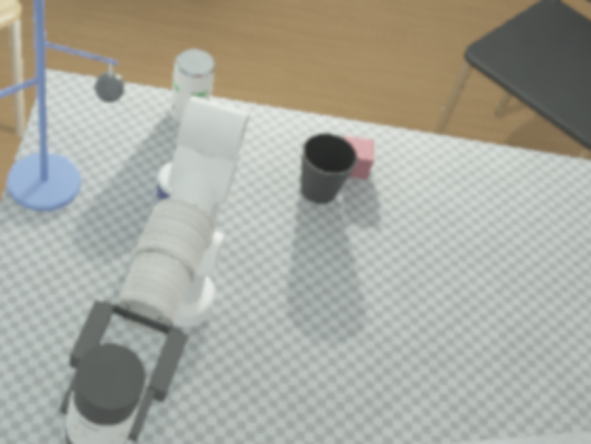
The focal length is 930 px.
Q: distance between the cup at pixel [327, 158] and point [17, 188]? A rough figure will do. Around 50 centimetres
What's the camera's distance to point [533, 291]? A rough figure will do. Around 149 centimetres
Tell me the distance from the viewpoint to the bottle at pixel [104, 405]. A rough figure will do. Around 77 centimetres
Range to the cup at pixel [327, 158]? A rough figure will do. Around 153 centimetres
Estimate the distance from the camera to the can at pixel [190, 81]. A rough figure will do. Around 149 centimetres
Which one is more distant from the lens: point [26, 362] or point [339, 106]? Point [339, 106]
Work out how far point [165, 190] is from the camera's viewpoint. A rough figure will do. Around 134 centimetres
